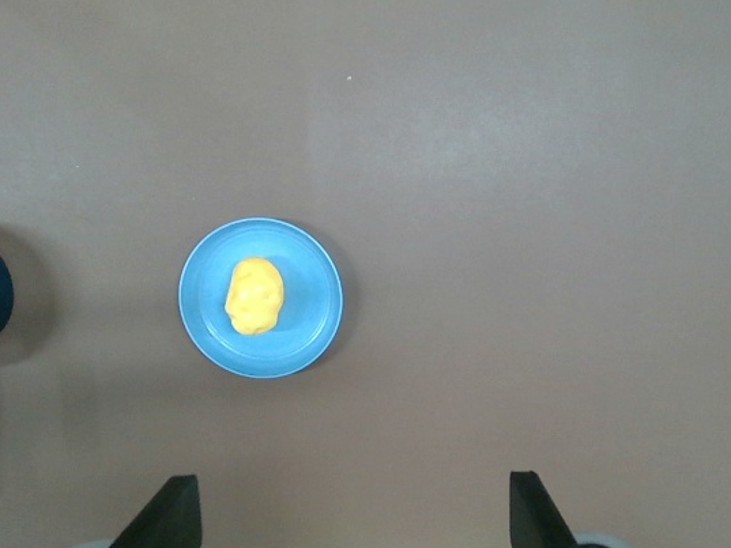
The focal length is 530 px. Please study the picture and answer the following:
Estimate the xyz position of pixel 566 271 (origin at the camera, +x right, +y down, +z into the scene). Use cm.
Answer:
(25.5, -0.3, 65.5)

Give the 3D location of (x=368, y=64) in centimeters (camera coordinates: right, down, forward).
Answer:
(0.4, -24.7, 62.7)

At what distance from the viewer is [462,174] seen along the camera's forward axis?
642mm

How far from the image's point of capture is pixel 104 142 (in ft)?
2.139

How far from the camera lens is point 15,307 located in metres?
0.687

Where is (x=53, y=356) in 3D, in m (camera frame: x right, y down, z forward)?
(-0.405, 0.108, 0.696)

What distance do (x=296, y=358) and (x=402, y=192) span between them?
24.6 centimetres

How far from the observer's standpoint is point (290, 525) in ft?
2.361

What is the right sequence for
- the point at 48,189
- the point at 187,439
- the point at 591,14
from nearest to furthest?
the point at 591,14 < the point at 48,189 < the point at 187,439

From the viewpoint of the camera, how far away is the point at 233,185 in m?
0.654

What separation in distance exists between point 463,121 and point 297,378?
38.4 centimetres

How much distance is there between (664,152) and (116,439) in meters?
0.796

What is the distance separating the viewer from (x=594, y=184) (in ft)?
2.091

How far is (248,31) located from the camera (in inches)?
24.69

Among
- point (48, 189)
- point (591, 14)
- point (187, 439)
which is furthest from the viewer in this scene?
point (187, 439)

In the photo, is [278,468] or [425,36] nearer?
[425,36]

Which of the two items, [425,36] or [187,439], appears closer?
[425,36]

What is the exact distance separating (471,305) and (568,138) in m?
0.236

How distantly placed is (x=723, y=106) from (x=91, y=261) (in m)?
0.800

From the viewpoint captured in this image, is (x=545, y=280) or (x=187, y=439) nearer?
(x=545, y=280)

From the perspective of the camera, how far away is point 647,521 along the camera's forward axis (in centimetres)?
70.2

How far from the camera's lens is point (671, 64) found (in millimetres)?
613

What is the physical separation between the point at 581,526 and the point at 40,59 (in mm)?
916
